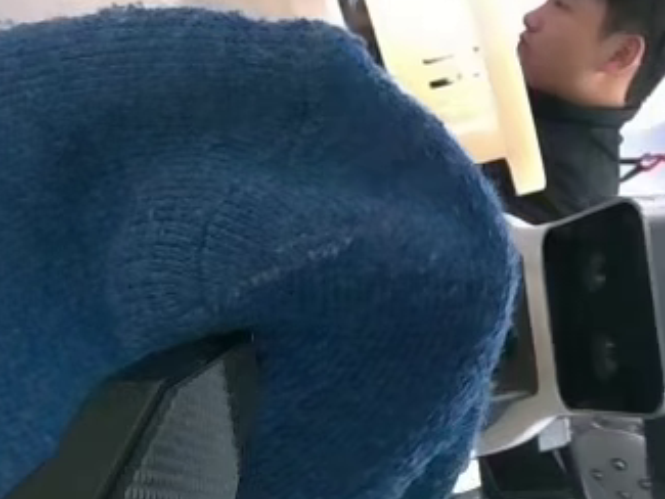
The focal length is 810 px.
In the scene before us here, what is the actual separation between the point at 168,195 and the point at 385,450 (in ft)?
0.14

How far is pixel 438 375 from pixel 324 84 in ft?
0.13

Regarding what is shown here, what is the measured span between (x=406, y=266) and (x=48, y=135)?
4.6cm

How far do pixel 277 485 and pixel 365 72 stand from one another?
0.182 ft

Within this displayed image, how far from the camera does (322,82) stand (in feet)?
0.33

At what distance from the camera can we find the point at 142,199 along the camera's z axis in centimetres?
10.4

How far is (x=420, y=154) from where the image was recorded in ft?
0.34

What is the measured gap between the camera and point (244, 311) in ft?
0.32

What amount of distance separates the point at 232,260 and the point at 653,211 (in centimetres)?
8.5

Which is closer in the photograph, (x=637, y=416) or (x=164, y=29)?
(x=164, y=29)

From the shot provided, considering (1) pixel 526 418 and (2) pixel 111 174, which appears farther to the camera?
(1) pixel 526 418

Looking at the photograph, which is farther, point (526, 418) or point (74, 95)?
point (526, 418)

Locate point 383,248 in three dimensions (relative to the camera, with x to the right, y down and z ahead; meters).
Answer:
(0.006, 0.000, 0.100)

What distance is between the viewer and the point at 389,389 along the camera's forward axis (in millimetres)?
106

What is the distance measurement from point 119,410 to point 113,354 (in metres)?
0.04

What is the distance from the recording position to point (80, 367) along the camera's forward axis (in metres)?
0.11

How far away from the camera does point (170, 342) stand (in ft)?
0.33

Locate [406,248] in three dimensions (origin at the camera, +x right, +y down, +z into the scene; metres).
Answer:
(0.009, 0.000, 0.100)

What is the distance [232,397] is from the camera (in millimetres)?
95

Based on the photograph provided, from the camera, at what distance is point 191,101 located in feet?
0.34

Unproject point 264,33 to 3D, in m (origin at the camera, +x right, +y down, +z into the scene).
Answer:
(-0.008, -0.026, 0.101)
